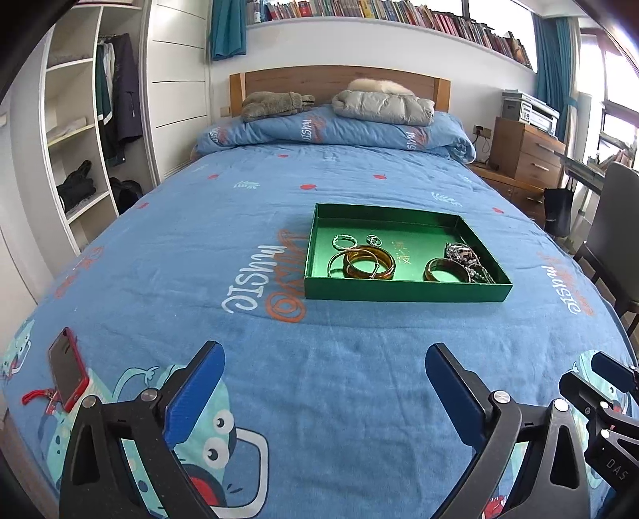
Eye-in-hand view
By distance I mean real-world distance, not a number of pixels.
Point column 487, row 196 lies at a distance from point column 129, row 159 of about 185 centimeters.
The distance from the camera to point column 367, row 423 comes out to 19 centimeters.
The estimated distance from point column 367, row 423 to point column 329, row 338 is 10 centimeters.
Measured from the camera, point column 411, row 317 is 28 centimeters away.
Looking through the camera, point column 400, row 307 is about 30 centimeters away.
The depth at point column 329, row 338 is 26 centimeters.
The z-distance from the camera to point column 487, row 196 is 71 centimeters.
In the real scene, point column 411, row 317 and point column 451, row 347 are separated by 6 centimeters, point to point.
